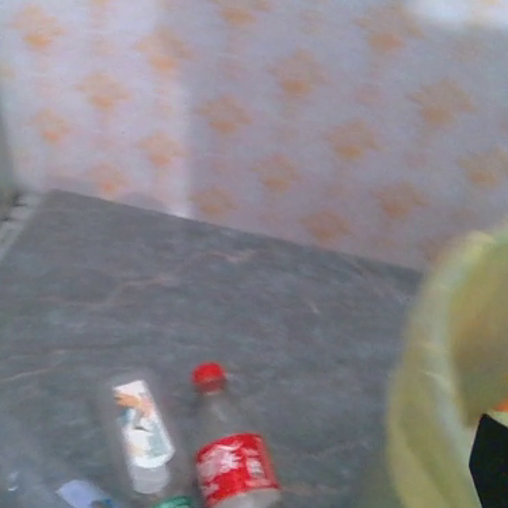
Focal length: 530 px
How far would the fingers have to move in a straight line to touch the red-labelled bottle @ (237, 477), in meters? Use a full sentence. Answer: The gap between the jaw tips and the red-labelled bottle @ (237, 477) is about 0.350 meters.
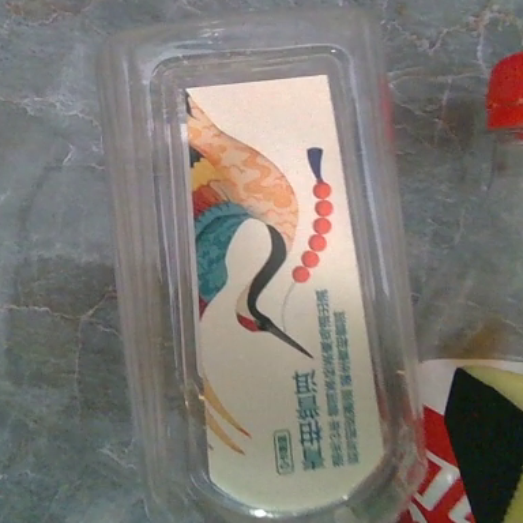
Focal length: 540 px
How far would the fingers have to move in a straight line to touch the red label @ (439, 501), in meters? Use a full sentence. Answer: The gap between the jaw tips and the red label @ (439, 501) is about 0.064 meters.
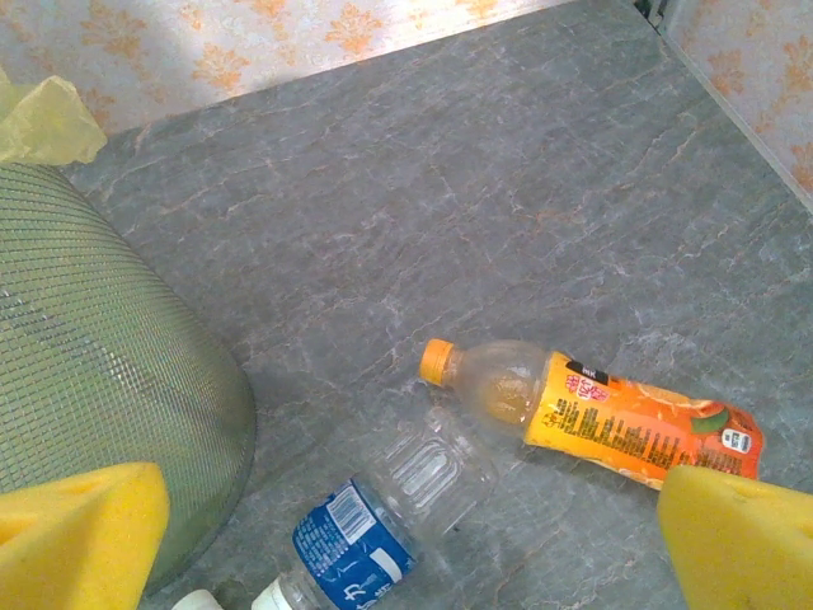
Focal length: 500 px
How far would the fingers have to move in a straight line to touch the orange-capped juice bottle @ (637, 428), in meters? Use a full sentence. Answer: The gap between the jaw tips and the orange-capped juice bottle @ (637, 428) is about 0.237 meters.
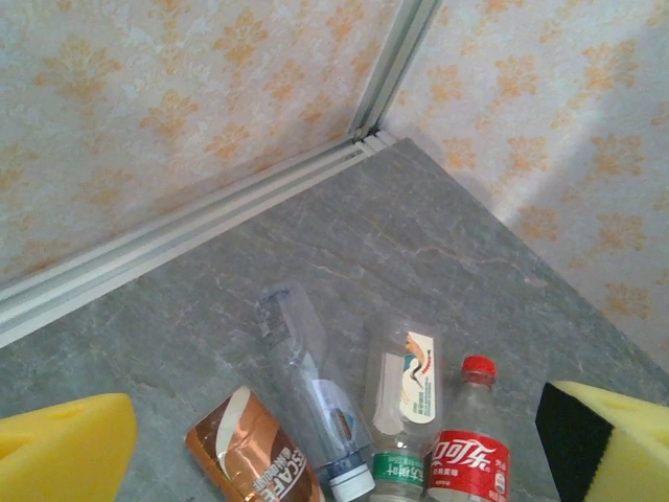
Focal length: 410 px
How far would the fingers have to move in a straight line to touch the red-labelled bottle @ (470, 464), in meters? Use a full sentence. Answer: The gap between the jaw tips and the red-labelled bottle @ (470, 464) is about 0.283 meters.
